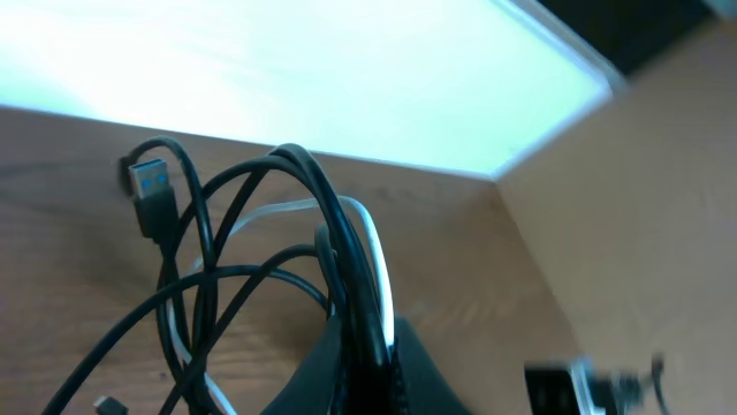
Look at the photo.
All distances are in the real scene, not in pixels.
Between pixel 583,332 and pixel 124,288, how far is it? Roughly is fine.
0.91 m

need distance pixel 50,223 to pixel 352,164
Roughly is fine.
0.46 m

Report the depth value at pixel 50,223. Roughly is fine.
0.38 m

